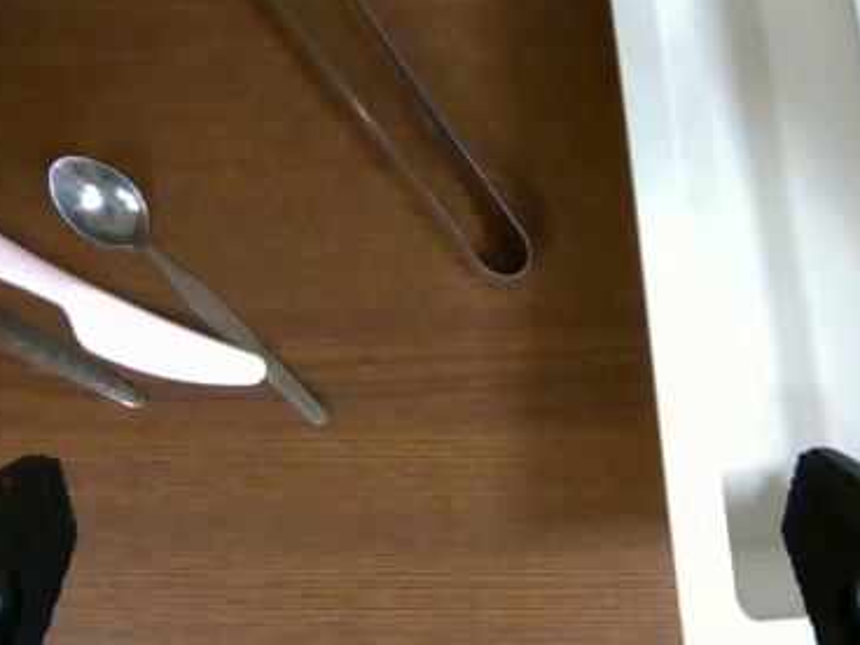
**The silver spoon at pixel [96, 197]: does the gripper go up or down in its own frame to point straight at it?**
down

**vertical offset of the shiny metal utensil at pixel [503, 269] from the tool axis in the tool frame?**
7 centimeters down

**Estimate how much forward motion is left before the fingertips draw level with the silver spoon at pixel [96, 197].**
19 centimeters

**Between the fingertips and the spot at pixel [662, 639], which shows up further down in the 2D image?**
the spot at pixel [662, 639]

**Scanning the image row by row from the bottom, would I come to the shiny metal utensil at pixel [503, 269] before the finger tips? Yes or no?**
no

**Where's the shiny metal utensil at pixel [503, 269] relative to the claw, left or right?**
right

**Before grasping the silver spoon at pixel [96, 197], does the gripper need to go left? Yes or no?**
yes

